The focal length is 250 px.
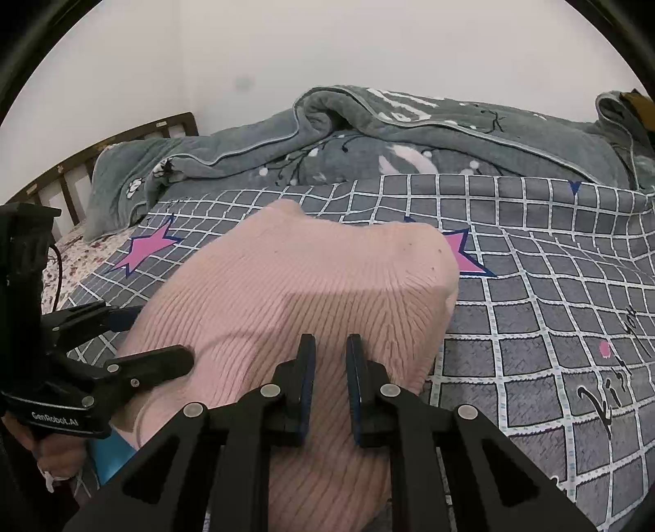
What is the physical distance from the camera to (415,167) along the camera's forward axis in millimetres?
340

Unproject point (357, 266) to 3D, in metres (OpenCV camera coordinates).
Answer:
(0.017, -0.009, 0.170)

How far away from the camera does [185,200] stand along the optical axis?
17.39 inches

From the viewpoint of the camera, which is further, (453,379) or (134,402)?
(453,379)

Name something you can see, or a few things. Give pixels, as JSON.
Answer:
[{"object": "wooden headboard", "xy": [82, 172]}]

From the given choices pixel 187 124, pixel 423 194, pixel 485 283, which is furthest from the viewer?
pixel 187 124

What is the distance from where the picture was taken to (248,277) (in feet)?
0.550

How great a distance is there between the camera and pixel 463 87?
0.483 m

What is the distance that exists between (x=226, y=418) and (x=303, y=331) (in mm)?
65

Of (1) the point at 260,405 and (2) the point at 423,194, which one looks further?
(2) the point at 423,194

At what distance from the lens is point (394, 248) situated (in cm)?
18.2

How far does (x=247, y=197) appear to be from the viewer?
40.9 cm

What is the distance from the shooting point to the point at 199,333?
13.1cm

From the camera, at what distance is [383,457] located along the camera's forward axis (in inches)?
2.90

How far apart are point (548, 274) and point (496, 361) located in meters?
0.135

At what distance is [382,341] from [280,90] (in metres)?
0.954

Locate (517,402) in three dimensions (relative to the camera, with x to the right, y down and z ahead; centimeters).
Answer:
(10.6, 7.1, 10.3)

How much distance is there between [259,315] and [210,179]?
46.8 centimetres
